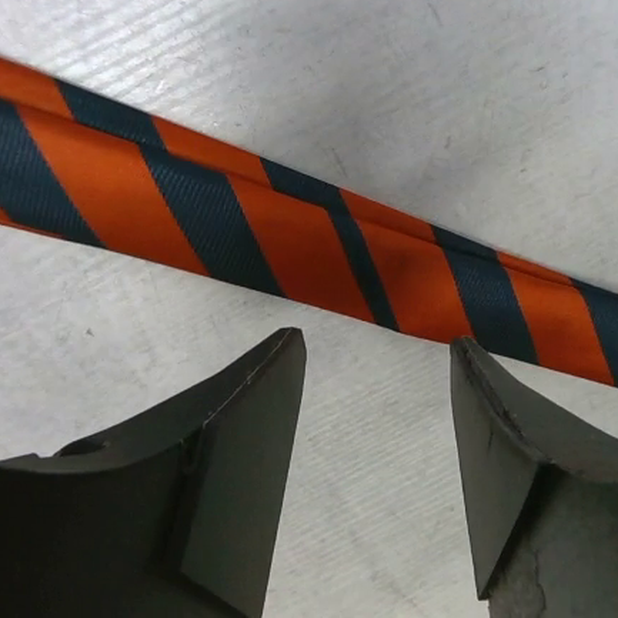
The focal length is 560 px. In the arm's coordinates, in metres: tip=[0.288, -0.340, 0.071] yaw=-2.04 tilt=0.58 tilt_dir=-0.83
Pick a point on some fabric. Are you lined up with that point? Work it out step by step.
Fabric: at (43, 154)
Going straight down, the gripper lands at: (352, 290)
Gap right in the image ≈ -0.085 m
Gap up in the image ≈ 0.048 m
Image right, in the arm's axes = (cos(yaw), sin(yaw)) = (cos(-2.04), sin(-2.04)) = (-0.452, -0.892)
Image up, in the arm's axes = (-sin(yaw), cos(yaw)) = (0.892, -0.452)
Move = gap right * image right + gap up * image up = -0.085 * (-0.452, -0.892) + 0.048 * (0.892, -0.452) = (0.081, 0.054) m
Target = tip + move = (0.288, -0.340) + (0.081, 0.054) = (0.369, -0.286) m
Distance to move = sqrt(0.081^2 + 0.054^2) = 0.097 m
Lined up (within 0.02 m)? 0.097 >= 0.02, so no
